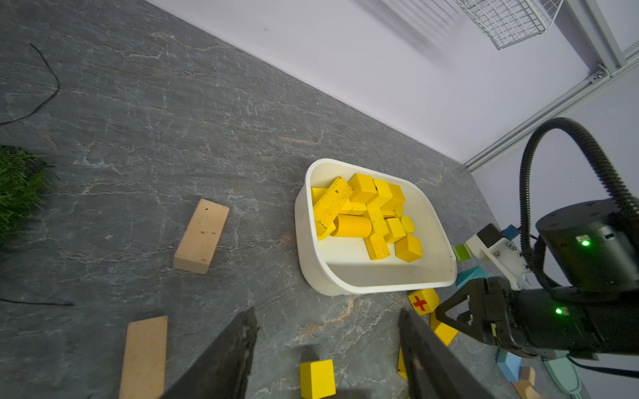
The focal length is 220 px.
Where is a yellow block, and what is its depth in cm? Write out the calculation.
Position in the image: (409, 245)
Opposite edges: (400, 258), (418, 239)
Span in pixels = √((418 − 400)² + (258 − 239)²) = 26 px
Real span ≈ 4.1 cm
Depth = focal length × real span / span in pixels = 220 × 4.1 / 26 = 34.7 cm
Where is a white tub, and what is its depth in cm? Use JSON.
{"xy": [353, 276], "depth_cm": 30.6}
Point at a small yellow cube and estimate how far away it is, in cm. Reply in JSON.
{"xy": [396, 229], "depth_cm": 35.6}
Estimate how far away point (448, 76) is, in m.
0.576
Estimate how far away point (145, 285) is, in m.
0.195
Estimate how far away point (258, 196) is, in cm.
29.8
